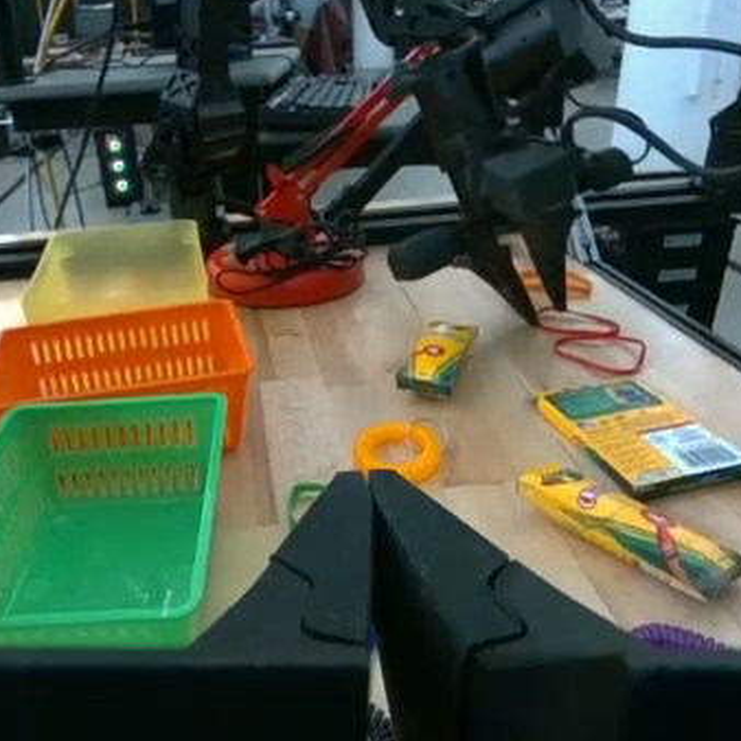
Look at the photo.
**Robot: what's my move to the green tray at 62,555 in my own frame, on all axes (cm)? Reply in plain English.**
Looks like 12.9 cm left, 14.6 cm down and 19.7 cm forward.

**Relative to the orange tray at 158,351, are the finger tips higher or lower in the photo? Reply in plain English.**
The finger tips are lower in the photo.

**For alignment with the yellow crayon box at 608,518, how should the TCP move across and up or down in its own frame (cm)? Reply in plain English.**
The alignment correction needed for the yellow crayon box at 608,518 in the gripper's frame is 12.5 cm right and 11.3 cm down.

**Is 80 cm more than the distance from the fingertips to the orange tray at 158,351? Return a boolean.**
true

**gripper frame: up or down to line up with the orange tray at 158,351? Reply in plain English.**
To aim directly at the orange tray at 158,351, the end effector must shift, in its own frame, down.

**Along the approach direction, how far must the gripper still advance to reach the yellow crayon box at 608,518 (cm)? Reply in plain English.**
Around 17.8 cm to go.

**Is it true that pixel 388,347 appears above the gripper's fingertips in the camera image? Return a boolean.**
True.

